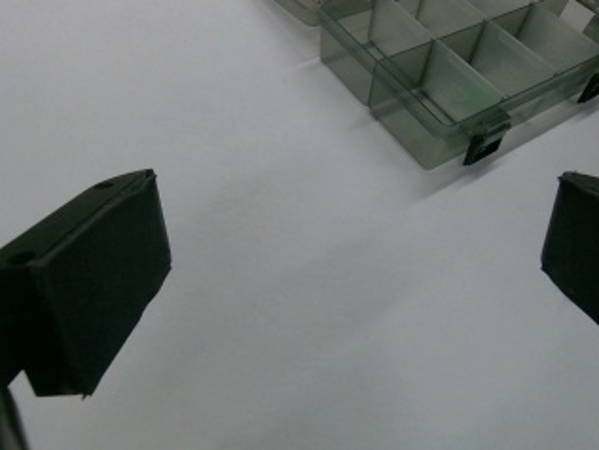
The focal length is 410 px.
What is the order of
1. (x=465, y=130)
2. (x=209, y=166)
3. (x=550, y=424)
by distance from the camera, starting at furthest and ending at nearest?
(x=209, y=166)
(x=465, y=130)
(x=550, y=424)

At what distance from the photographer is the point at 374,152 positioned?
258 millimetres

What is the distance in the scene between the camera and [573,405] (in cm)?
18.2

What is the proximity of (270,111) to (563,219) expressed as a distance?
21.6 cm

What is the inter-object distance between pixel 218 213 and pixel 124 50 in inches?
6.19

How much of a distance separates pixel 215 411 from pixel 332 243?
0.099 metres

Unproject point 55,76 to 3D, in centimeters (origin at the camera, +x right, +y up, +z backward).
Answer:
(-16.0, 9.8, -28.4)

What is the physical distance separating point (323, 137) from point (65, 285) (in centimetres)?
21.6

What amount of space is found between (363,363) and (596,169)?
0.206 m

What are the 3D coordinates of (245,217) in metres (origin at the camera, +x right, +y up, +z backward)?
(-0.029, 0.004, -0.231)

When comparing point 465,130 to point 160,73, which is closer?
point 465,130

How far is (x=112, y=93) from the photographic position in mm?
277

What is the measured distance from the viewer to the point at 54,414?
0.178 meters

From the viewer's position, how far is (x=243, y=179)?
0.804 feet

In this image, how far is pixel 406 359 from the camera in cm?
19.2

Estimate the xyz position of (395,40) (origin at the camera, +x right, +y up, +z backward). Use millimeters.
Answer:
(68, 129, -283)

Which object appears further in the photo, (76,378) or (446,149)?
(446,149)

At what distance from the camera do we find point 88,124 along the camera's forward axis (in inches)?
10.34

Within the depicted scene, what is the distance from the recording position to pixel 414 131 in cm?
24.3

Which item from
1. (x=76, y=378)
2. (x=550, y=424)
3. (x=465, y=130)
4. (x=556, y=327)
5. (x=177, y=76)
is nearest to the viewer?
(x=76, y=378)

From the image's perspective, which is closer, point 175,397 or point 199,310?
point 175,397

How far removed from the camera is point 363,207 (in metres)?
0.237
